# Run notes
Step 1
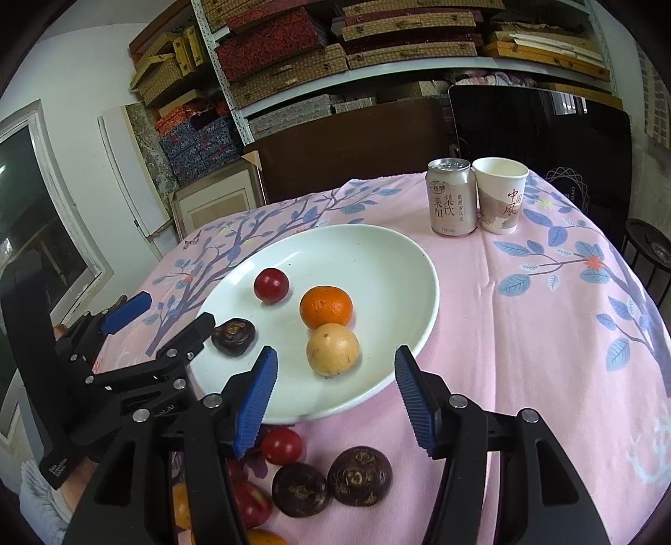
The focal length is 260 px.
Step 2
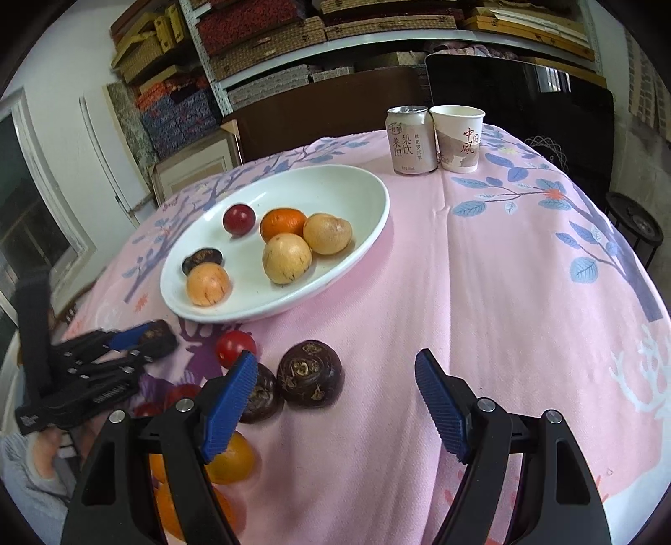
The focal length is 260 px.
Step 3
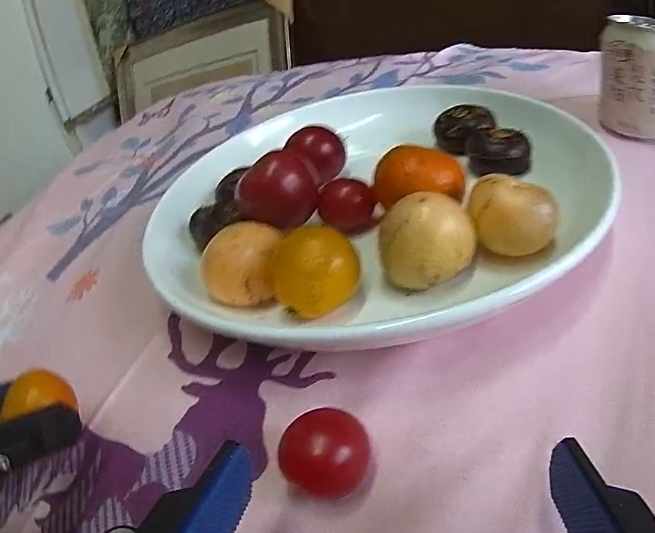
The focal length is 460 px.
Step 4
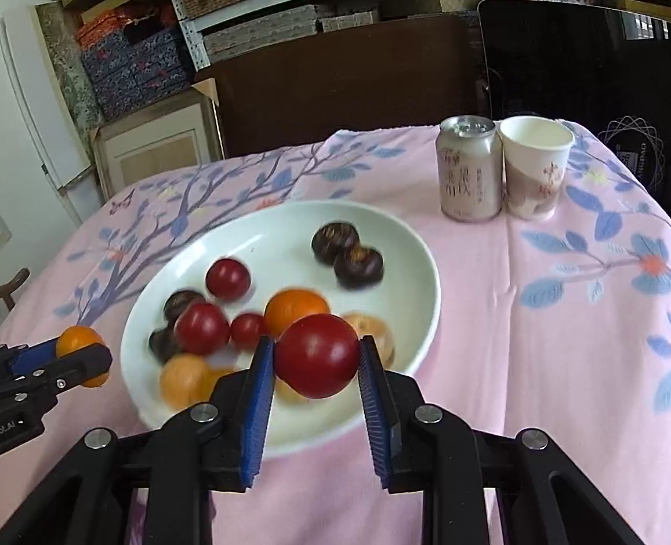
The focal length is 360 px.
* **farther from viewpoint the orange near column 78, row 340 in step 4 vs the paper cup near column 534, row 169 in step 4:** The paper cup
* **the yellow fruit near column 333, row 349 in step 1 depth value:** 18.4 cm
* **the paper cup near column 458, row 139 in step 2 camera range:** 25.6 cm
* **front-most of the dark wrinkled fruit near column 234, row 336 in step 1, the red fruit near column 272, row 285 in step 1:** The dark wrinkled fruit
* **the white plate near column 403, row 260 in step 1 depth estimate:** 26.4 cm
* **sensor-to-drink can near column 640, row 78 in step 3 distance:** 25.2 cm
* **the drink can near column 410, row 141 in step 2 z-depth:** 28.1 cm
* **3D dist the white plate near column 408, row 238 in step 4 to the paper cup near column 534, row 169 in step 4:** 13.2 cm
